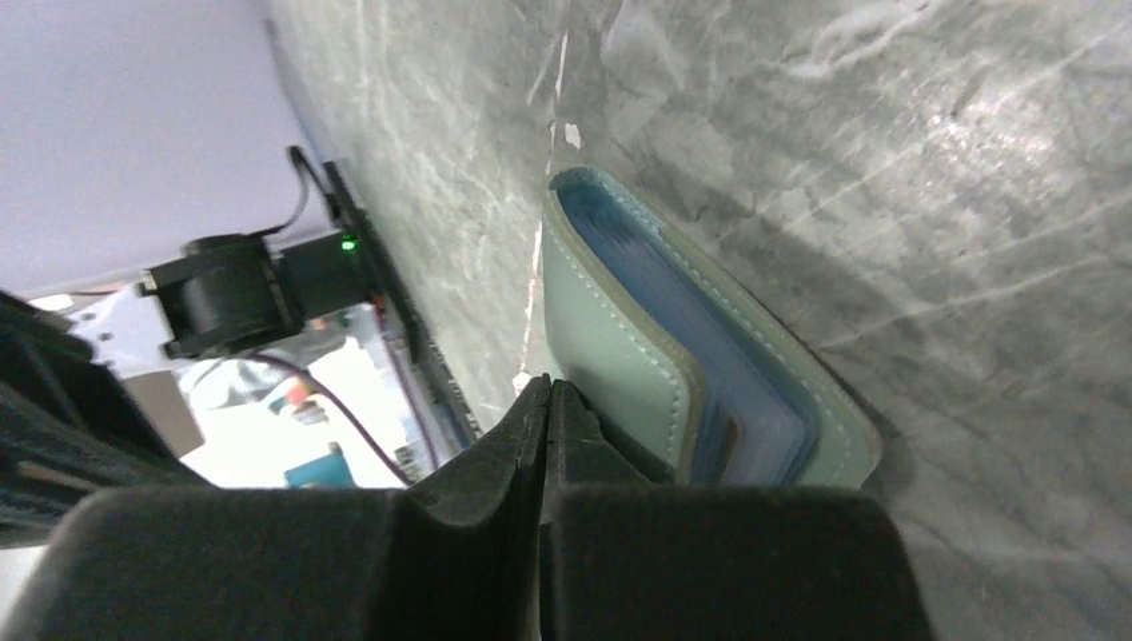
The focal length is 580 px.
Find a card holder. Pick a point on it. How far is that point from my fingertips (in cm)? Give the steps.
Where the fingertips would meet: at (554, 391), depth ≈ 14.9 cm
Card holder: at (622, 351), depth ≈ 11.0 cm
Forward = object depth - fingertip depth = 11.0 - 14.9 = -3.9 cm
Right of the fingertips ≈ 1.4 cm
Down from the fingertips ≈ -1.2 cm
Straight-line distance = √(forward² + right² + down²) = √((-3.9)² + 1.4² + (-1.2)²) = 4.3 cm
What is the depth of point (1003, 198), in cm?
6.3
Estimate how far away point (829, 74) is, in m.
0.076
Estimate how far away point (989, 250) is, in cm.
6.7
